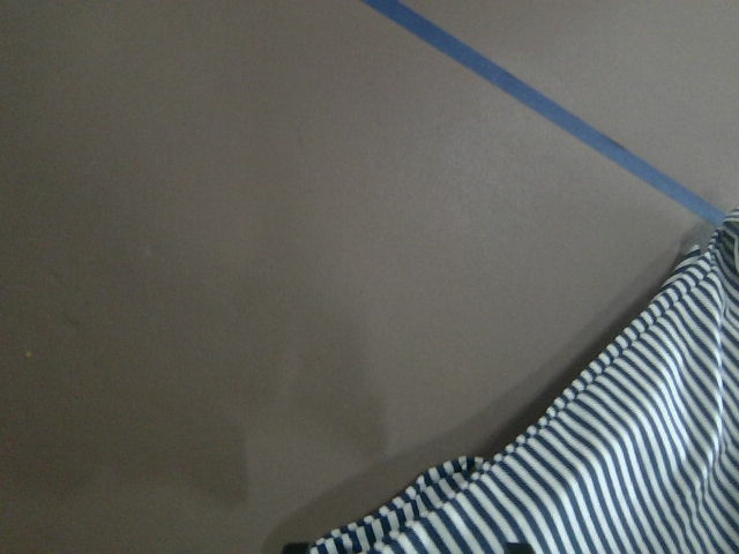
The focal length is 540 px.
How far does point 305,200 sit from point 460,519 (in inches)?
5.33

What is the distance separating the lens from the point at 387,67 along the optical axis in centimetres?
22.5

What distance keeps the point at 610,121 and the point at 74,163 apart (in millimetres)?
236

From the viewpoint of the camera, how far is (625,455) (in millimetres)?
233

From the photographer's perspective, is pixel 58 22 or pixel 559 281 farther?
pixel 559 281

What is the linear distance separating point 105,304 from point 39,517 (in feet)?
0.229

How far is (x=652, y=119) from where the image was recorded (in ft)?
0.900

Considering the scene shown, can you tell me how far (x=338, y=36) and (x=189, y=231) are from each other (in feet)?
0.330

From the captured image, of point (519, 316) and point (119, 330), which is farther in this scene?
point (519, 316)

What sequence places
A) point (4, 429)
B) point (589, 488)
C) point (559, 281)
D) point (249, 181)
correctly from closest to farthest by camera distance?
1. point (4, 429)
2. point (249, 181)
3. point (589, 488)
4. point (559, 281)

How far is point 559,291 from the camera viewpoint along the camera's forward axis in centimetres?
24.6

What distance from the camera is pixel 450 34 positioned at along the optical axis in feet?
0.773

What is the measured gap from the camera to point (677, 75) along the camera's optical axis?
28.4 centimetres

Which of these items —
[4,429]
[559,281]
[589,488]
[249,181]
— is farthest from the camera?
[559,281]

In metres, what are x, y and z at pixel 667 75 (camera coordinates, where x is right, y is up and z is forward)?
(0.157, 0.108, 0.282)

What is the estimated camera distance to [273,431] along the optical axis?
19.7cm

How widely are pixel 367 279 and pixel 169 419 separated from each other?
89 millimetres

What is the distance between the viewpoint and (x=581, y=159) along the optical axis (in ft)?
0.833

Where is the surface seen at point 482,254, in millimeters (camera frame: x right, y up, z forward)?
(49, 11, 235)

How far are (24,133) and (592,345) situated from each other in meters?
0.245

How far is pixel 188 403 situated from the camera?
7.37 inches

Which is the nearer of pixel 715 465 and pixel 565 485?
pixel 565 485

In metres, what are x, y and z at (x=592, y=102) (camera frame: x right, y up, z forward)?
(0.108, 0.086, 0.260)
